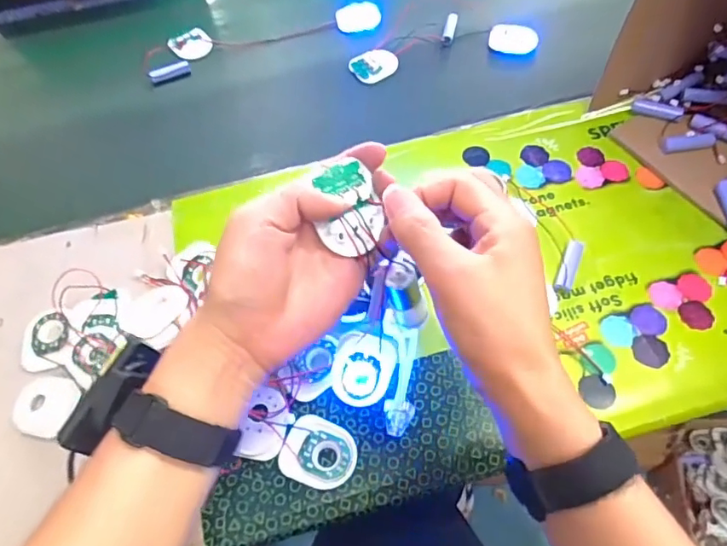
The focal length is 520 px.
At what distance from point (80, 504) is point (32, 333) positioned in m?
0.276

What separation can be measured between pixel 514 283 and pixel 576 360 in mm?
213

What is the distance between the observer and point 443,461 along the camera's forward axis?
1.303 ft

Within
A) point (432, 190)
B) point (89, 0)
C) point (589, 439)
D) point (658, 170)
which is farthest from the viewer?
point (89, 0)

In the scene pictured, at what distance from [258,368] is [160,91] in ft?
1.734

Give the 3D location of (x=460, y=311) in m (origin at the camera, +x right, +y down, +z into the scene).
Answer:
(0.047, 0.019, 0.252)

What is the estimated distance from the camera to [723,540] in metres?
0.935

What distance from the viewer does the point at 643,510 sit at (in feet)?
0.786

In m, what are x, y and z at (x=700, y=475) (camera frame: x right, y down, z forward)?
(0.650, 0.391, 1.001)

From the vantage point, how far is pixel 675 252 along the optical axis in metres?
0.479

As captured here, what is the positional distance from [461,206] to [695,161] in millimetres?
383

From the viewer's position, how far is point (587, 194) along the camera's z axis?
20.56 inches

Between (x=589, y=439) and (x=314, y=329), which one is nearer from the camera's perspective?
(x=589, y=439)

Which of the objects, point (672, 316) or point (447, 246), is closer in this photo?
point (447, 246)

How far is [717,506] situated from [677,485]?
0.234ft

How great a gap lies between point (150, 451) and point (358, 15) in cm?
63.9

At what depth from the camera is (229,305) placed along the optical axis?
27.6 cm

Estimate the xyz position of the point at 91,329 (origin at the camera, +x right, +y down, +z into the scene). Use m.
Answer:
(-0.242, 0.050, 0.461)

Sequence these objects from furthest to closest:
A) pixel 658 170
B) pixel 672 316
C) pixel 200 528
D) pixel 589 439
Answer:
pixel 658 170, pixel 672 316, pixel 200 528, pixel 589 439

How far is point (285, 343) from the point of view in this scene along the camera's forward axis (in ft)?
0.974

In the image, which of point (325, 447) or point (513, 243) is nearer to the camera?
point (513, 243)

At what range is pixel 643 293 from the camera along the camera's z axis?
1.511 feet

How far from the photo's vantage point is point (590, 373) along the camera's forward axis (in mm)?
426
